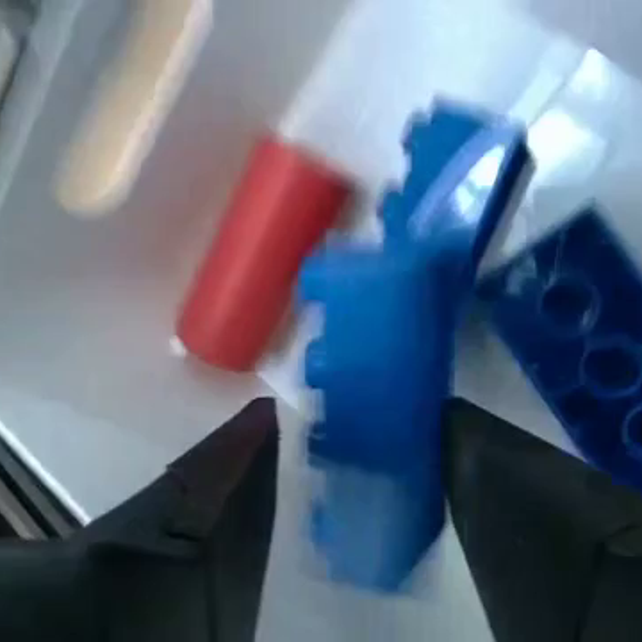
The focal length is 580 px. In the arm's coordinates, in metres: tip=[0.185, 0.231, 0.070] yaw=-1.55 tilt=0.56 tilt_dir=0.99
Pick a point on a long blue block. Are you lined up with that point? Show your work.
Long blue block: pixel (387, 428)
Where the gripper would land: (356, 426)
Offset right in the image ≈ 0.006 m
Offset up in the image ≈ 0.001 m
Image right, in the arm's axes = (cos(yaw), sin(yaw)) = (cos(-1.55), sin(-1.55)) = (0.021, -1.000)
Image up, in the arm's axes = (-sin(yaw), cos(yaw)) = (1.000, 0.021)
Move = offset right × image right + offset up × image up = 0.006 × (0.021, -1.000) + 0.001 × (1.000, 0.021) = (0.001, -0.006) m
New position = tip + move = (0.185, 0.231) + (0.001, -0.006) = (0.186, 0.225) m
Length of the move = √(0.001² + (-0.006)²) = 0.006 m
Lined up (within 0.02 m)? 0.006 < 0.02, so yes
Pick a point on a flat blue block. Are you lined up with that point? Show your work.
Flat blue block: pixel (619, 359)
Where the gripper would land: (356, 426)
Offset right in the image ≈ 0.044 m
Offset up in the image ≈ 0.013 m
Image right, in the arm's axes = (cos(yaw), sin(yaw)) = (cos(-1.55), sin(-1.55)) = (0.021, -1.000)
Image up, in the arm's axes = (-sin(yaw), cos(yaw)) = (1.000, 0.021)
Move = offset right × image right + offset up × image up = 0.044 × (0.021, -1.000) + 0.013 × (1.000, 0.021) = (0.014, -0.044) m
New position = tip + move = (0.185, 0.231) + (0.014, -0.044) = (0.199, 0.187) m
Length of the move = √(0.014² + (-0.044)²) = 0.046 m
Lined up (within 0.02 m)? 0.046 ≥ 0.02, so no
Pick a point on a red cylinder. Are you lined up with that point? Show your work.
Red cylinder: pixel (254, 275)
Where the gripper would land: (356, 426)
Offset right in the image ≈ -0.037 m
Offset up in the image ≈ 0.031 m
Image right, in the arm's axes = (cos(yaw), sin(yaw)) = (cos(-1.55), sin(-1.55)) = (0.021, -1.000)
Image up, in the arm's axes = (-sin(yaw), cos(yaw)) = (1.000, 0.021)
Move = offset right × image right + offset up × image up = -0.037 × (0.021, -1.000) + 0.031 × (1.000, 0.021) = (0.030, 0.038) m
New position = tip + move = (0.185, 0.231) + (0.030, 0.038) = (0.215, 0.269) m
Length of the move = √(0.030² + 0.038²) = 0.048 m
Lined up (within 0.02 m)? 0.048 ≥ 0.02, so no
